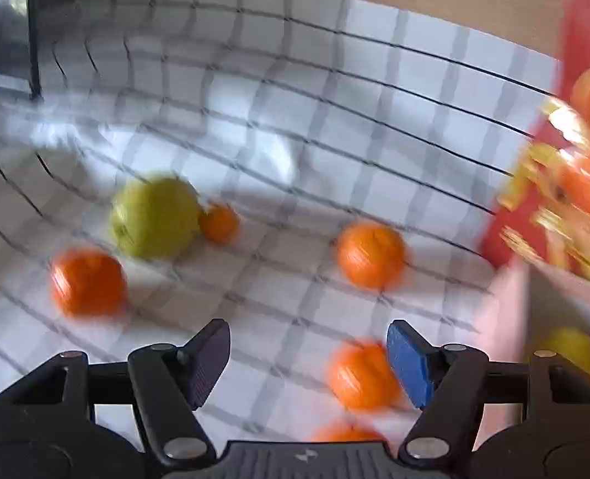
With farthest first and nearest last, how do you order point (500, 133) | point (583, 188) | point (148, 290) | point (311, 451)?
point (500, 133)
point (148, 290)
point (583, 188)
point (311, 451)

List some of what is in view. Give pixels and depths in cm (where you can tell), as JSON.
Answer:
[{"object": "tiny orange", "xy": [219, 223], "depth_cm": 29.1}, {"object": "green-yellow fruit", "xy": [569, 350]}, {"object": "small orange", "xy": [361, 375], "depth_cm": 20.2}]

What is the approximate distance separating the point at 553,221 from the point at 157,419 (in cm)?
27.1

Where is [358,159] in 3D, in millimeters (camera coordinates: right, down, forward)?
(47, -60, 301)

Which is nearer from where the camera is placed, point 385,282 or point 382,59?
point 385,282

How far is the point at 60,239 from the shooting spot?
0.950 ft

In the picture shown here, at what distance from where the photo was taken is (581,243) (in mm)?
224

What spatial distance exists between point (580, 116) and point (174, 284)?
0.950 feet

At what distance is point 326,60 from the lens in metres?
0.319

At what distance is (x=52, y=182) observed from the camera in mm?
319

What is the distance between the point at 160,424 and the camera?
62 millimetres

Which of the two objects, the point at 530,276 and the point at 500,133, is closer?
the point at 530,276

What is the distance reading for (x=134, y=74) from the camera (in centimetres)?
33.3

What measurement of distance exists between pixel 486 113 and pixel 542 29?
0.277 feet

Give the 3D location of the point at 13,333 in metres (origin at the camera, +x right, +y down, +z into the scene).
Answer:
(-0.191, 0.065, 0.226)

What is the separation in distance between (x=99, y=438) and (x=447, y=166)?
312 millimetres

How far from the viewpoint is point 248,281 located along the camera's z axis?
279mm

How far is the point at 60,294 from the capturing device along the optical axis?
0.718 ft
